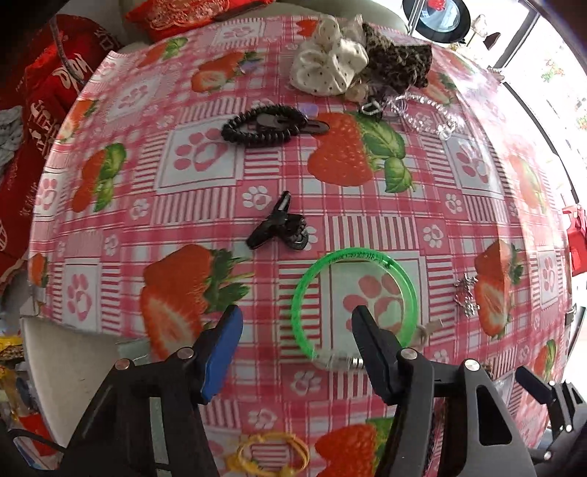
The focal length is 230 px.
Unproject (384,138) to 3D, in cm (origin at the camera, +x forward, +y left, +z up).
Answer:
(16.2, -7.4, 9.4)

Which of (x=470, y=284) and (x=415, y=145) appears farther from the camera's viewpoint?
(x=415, y=145)

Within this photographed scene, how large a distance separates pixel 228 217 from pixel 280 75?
16.0 cm

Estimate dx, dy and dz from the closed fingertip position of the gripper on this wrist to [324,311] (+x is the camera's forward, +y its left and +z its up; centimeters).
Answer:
(0.4, -1.8, -0.3)

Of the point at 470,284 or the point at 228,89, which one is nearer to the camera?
the point at 470,284

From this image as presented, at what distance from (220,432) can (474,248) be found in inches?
9.50

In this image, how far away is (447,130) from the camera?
16.8cm

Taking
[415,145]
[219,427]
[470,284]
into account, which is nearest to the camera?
[219,427]

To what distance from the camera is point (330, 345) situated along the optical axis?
131 millimetres

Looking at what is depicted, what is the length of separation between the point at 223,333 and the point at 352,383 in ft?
0.306

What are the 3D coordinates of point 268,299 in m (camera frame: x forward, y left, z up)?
(0.136, 0.017, -0.030)

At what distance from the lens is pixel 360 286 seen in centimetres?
13.8

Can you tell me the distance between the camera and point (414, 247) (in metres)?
0.144

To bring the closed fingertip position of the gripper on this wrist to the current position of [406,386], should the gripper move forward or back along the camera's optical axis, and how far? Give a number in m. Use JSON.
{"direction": "back", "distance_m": 0.079}

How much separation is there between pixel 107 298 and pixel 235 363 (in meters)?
0.119

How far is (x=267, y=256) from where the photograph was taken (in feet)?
0.463

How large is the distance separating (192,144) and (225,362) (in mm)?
166

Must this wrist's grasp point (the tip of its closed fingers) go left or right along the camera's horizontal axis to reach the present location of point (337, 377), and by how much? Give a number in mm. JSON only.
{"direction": "right", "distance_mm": 27}

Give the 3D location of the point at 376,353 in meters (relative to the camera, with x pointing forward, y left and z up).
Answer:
(0.069, -0.028, -0.035)

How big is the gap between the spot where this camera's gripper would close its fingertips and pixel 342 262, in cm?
4.2

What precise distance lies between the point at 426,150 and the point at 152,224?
0.766 ft

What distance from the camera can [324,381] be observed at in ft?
0.413

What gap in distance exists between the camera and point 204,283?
0.449 ft

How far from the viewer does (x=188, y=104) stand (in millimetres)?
171

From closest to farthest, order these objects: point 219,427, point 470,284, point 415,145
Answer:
point 219,427 → point 470,284 → point 415,145

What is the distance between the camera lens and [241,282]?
0.138 meters

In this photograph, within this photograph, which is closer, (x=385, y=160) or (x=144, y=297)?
(x=144, y=297)
